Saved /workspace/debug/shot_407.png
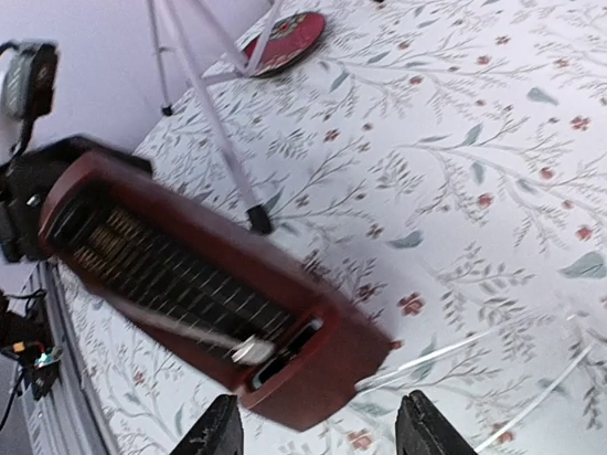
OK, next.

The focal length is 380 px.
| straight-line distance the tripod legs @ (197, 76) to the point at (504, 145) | 272 mm |
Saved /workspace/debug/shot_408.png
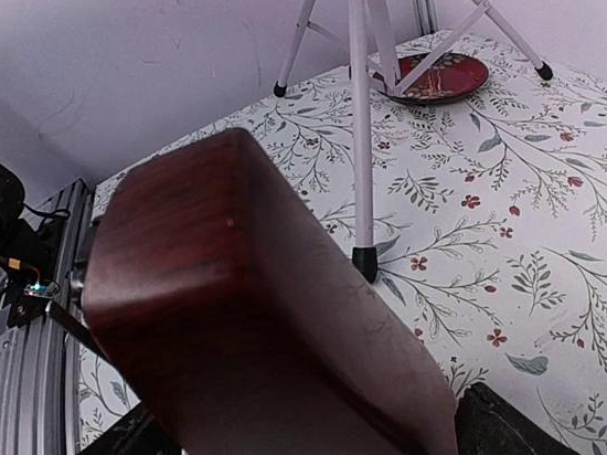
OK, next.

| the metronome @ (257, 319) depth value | 43 mm |
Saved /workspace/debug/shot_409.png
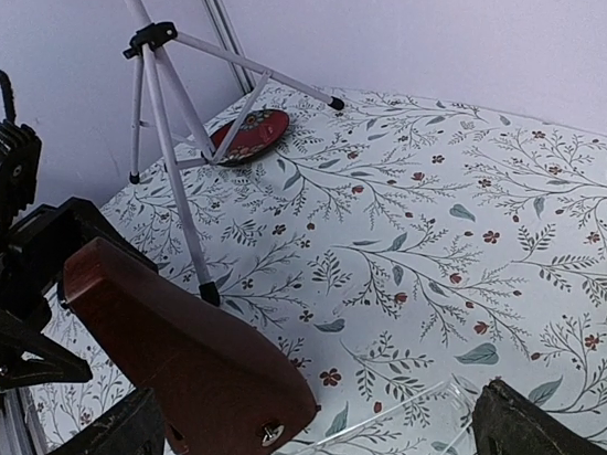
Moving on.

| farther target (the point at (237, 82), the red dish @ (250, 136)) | the point at (237, 82) |
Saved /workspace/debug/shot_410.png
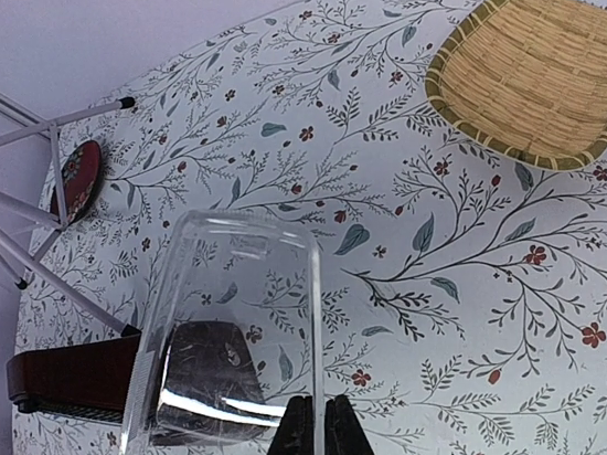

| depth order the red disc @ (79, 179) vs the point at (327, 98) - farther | the red disc @ (79, 179) |
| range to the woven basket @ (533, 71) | 272 mm |
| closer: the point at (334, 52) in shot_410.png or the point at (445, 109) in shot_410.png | the point at (445, 109) in shot_410.png |
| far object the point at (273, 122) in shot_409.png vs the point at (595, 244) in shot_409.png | the point at (273, 122) in shot_409.png |
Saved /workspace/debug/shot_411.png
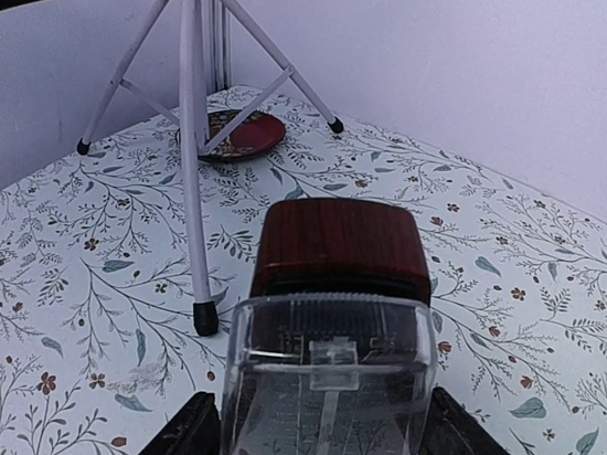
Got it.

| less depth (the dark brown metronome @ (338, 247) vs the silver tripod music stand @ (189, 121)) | the dark brown metronome |
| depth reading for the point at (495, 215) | 422 mm |
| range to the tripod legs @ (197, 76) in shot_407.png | 314 mm |
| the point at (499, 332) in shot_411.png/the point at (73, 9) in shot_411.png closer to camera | the point at (499, 332) in shot_411.png |
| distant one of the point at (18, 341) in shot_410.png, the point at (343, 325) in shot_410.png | the point at (18, 341) in shot_410.png |
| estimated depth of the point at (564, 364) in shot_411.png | 259 mm |
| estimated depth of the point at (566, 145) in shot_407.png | 235 mm |
